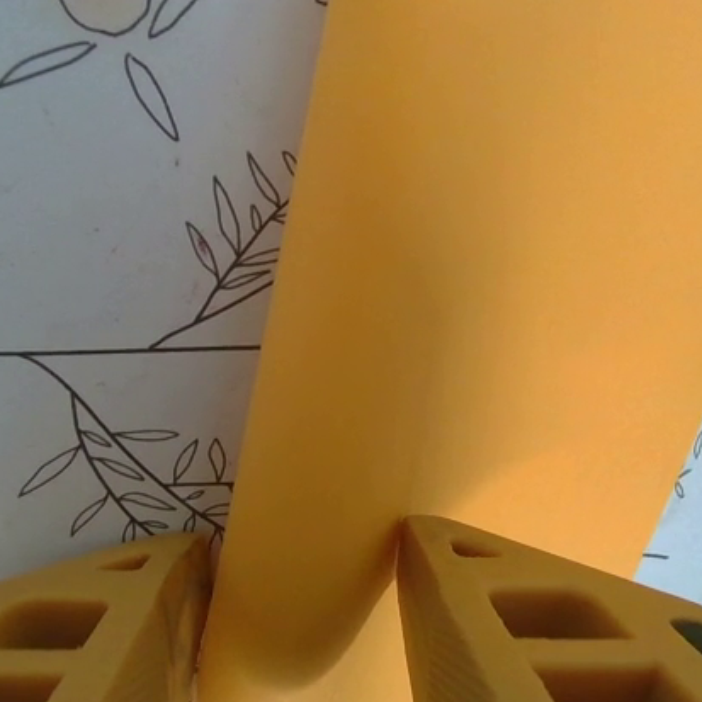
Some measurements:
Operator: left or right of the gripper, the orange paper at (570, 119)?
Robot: Right for the orange paper at (570, 119).
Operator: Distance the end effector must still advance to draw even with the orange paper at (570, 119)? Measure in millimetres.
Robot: 19 mm forward.
